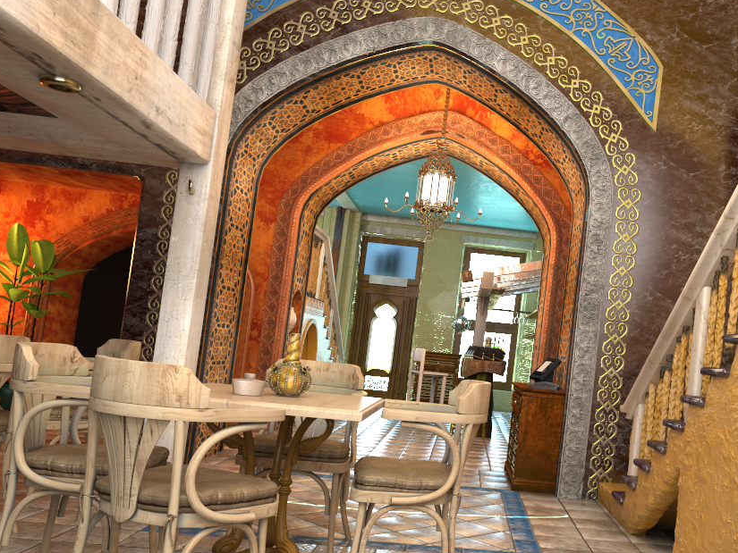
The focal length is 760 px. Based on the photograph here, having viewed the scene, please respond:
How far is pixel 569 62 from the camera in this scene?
7.67 meters

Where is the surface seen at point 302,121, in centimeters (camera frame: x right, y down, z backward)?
(-72, -170, -887)

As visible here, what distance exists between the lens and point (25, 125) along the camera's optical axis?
5.60 metres

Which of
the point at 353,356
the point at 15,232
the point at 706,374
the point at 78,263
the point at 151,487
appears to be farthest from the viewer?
the point at 353,356

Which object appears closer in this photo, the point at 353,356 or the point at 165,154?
the point at 165,154

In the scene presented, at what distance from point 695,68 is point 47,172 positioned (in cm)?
664

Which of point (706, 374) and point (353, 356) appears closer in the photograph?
point (706, 374)

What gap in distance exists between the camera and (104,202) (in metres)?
11.5

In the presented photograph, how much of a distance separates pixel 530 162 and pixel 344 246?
8139mm

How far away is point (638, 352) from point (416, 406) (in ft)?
12.0

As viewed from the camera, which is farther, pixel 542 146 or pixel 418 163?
pixel 418 163

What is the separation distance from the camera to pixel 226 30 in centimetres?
584

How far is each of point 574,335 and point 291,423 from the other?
3790 millimetres

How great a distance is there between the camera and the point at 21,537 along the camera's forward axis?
490cm

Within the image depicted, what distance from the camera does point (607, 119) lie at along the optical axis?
7553 millimetres

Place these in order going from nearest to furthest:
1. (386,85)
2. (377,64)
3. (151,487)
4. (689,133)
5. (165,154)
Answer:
(151,487) < (165,154) < (689,133) < (377,64) < (386,85)

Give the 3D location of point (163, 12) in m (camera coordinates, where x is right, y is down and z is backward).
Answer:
(-1.18, -1.53, -4.86)

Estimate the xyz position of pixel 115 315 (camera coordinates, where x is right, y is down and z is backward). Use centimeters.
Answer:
(-359, 60, -1215)

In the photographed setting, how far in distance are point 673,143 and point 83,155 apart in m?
5.28

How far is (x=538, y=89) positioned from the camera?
24.8 feet

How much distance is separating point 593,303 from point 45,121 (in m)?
4.78

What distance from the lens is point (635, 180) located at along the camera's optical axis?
746 centimetres

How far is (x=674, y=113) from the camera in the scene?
7.48 meters
